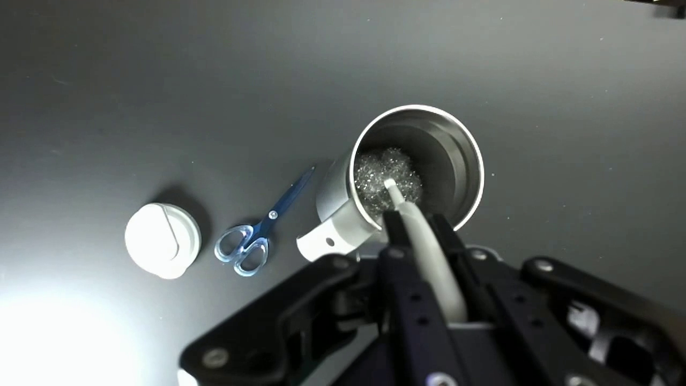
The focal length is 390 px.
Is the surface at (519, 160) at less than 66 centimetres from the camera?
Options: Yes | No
Yes
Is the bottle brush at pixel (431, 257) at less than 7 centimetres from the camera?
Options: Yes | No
No
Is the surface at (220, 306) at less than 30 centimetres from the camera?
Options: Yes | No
No
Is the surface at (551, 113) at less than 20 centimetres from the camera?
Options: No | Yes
No
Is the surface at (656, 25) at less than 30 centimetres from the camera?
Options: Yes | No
No
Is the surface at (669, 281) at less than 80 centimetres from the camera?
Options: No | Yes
Yes
